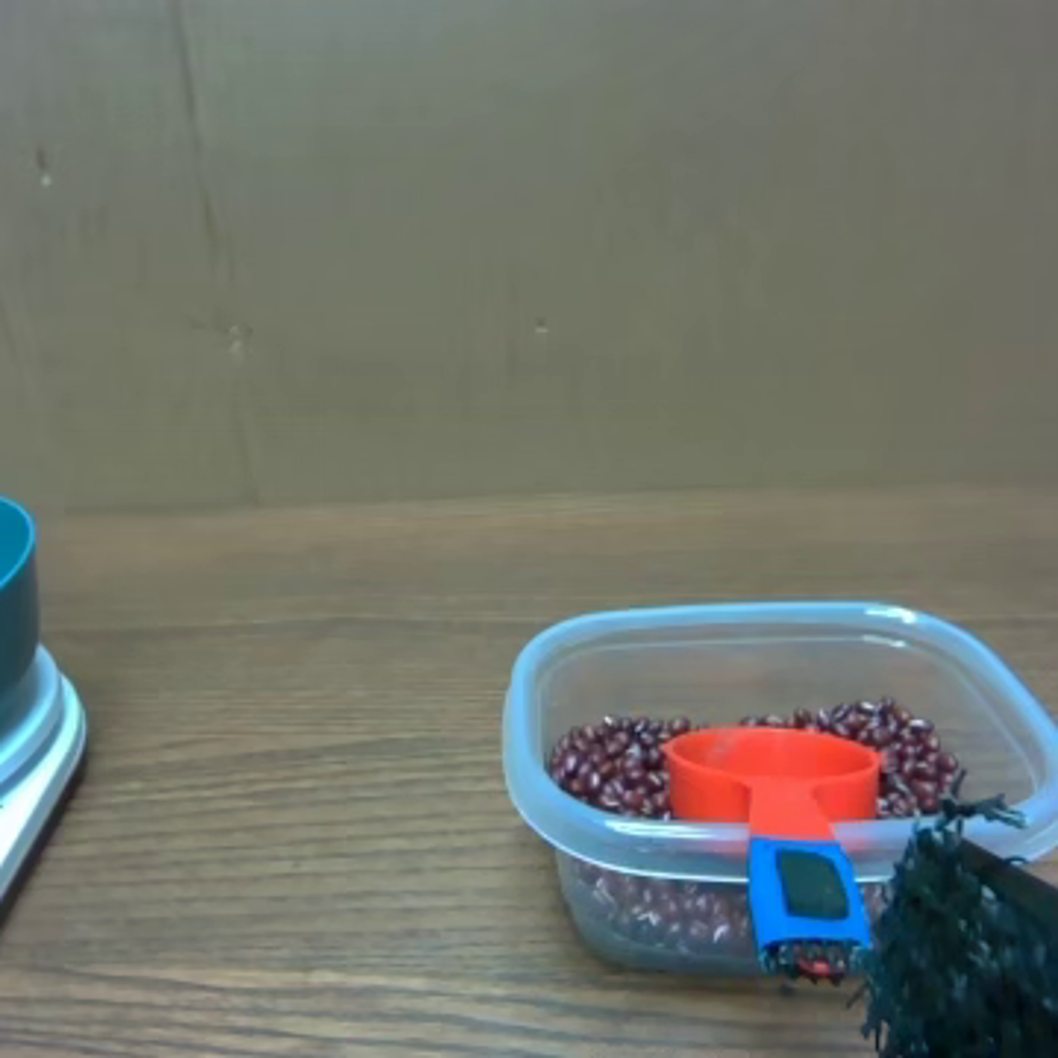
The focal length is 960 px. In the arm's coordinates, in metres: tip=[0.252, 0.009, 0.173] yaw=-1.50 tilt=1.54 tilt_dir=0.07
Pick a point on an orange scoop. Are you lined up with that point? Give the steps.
Orange scoop: at (809, 792)
Spot straight below the gripper: below the picture
Gap right in the picture: about 0.095 m
Gap up in the picture: about 0.132 m
Picture right, in the arm's axes = (cos(yaw), sin(yaw)) = (cos(-1.50), sin(-1.50)) = (0.071, -0.997)
Picture up, in the arm's axes = (-sin(yaw), cos(yaw)) = (0.997, 0.071)
Move = gap right * picture right + gap up * picture up = 0.095 * (0.071, -0.997) + 0.132 * (0.997, 0.071) = (0.138, -0.085) m
Target = tip + move = (0.252, 0.009) + (0.138, -0.085) = (0.390, -0.076) m
Length of the move = sqrt(0.138^2 + (-0.085)^2) = 0.162 m
Lined up (within 0.02 m)? 0.162 >= 0.02, so no
